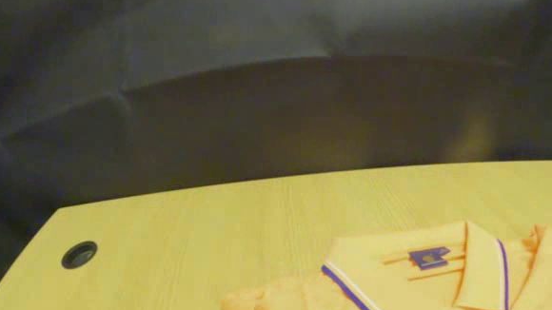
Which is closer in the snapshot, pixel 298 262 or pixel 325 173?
pixel 298 262

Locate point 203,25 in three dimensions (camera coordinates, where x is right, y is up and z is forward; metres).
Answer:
(-0.107, 0.223, 0.405)

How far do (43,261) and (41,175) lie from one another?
0.914ft

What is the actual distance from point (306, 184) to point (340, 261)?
7.13 inches

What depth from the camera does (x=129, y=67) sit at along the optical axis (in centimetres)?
42.8

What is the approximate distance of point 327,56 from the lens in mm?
410

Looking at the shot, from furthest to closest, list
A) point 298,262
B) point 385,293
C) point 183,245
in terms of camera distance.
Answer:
point 183,245 → point 298,262 → point 385,293

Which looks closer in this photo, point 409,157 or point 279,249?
point 279,249

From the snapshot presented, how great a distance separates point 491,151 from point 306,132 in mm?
327

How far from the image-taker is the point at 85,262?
0.303 metres

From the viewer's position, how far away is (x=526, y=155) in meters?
0.432

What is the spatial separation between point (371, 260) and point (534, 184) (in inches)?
13.43

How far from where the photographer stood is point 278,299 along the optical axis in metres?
0.201

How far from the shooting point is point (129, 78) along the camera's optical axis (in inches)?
17.09

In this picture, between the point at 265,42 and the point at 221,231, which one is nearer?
the point at 221,231

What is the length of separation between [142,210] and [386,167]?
14.94 inches

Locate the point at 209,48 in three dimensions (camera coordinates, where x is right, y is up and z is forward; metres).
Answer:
(-0.096, 0.181, 0.415)

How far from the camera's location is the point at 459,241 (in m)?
0.243

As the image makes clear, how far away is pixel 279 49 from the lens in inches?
16.21

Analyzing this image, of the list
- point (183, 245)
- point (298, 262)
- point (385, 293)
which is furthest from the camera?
point (183, 245)

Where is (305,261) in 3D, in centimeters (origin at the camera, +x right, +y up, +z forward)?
(2.7, -11.2, 26.5)

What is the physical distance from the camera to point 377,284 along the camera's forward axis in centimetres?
21.1

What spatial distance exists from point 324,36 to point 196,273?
1.231 ft
